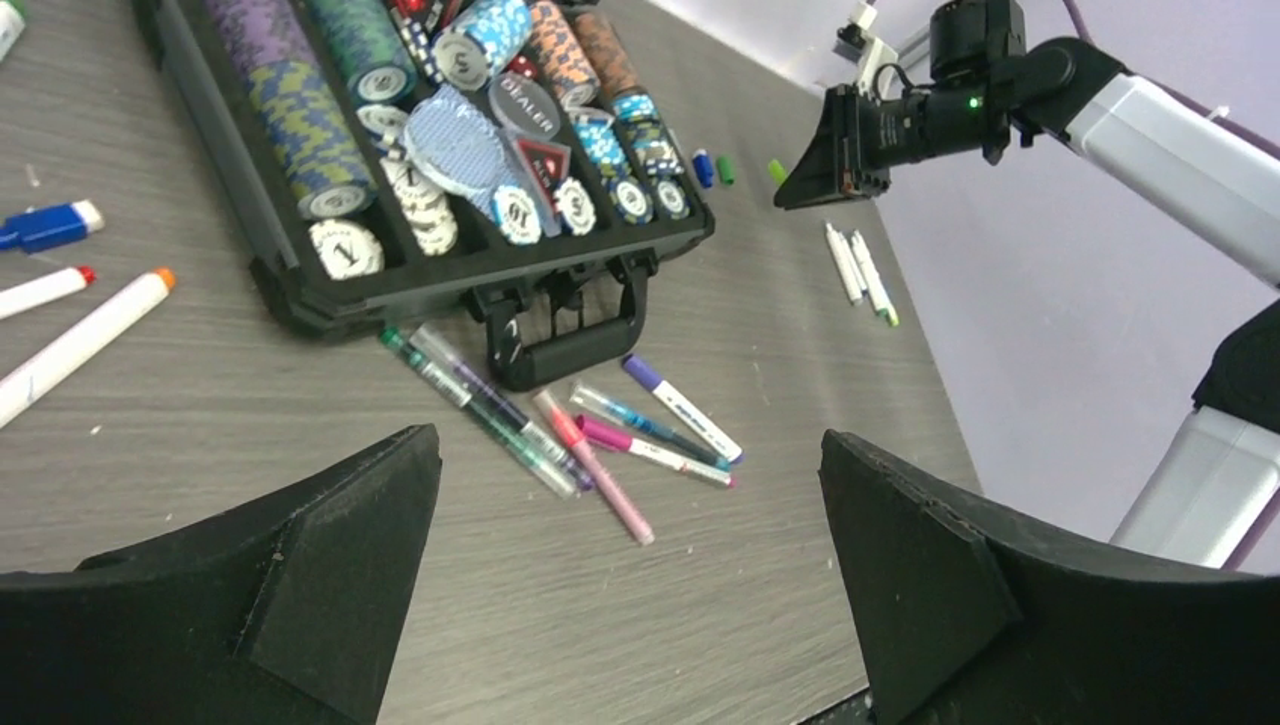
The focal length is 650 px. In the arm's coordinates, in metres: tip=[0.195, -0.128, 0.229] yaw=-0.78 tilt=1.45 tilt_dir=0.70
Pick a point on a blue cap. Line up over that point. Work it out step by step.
Blue cap: pixel (637, 369)
Spot straight below the gripper: (329, 600)
Offset right in the picture ≈ 0.167 m
Offset up in the picture ≈ 0.181 m
Picture right, in the arm's axes = (cos(yaw), sin(yaw)) = (cos(-0.78), sin(-0.78)) = (0.711, -0.703)
Picture up, in the arm's axes = (-sin(yaw), cos(yaw)) = (0.703, 0.711)
Move = offset right * picture right + offset up * picture up = 0.167 * (0.711, -0.703) + 0.181 * (0.703, 0.711) = (0.246, 0.011) m
Target = tip + move = (0.195, -0.128) + (0.246, 0.011) = (0.441, -0.117) m
Distance to move = sqrt(0.246^2 + 0.011^2) = 0.246 m
Lined up already (within 0.02 m)? 0.246 >= 0.02, so no
